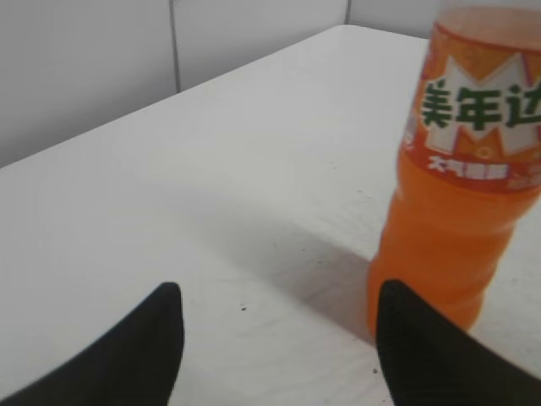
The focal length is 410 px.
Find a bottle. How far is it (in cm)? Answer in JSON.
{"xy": [470, 151], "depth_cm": 14.9}
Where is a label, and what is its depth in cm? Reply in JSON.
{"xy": [474, 126], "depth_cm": 14.4}
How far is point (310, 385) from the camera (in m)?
0.202
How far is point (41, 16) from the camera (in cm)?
35.8
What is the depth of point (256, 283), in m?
0.252
